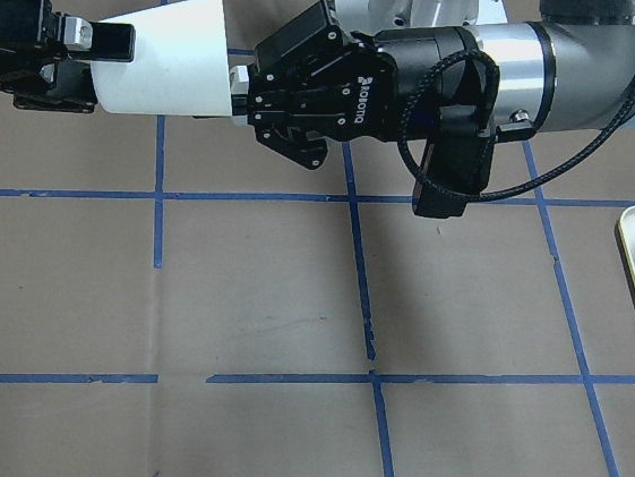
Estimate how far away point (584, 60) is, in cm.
51.1
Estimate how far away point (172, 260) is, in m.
0.93
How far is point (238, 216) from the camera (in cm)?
95.6
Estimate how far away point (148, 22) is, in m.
0.48
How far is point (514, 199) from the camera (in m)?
0.99
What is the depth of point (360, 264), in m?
0.94
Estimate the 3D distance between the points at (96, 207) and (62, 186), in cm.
5.6
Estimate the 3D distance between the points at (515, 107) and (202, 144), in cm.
53.7
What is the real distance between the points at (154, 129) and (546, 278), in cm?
51.5
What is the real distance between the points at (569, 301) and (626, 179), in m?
0.21
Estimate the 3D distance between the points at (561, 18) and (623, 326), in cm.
51.4
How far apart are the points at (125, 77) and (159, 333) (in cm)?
44.0
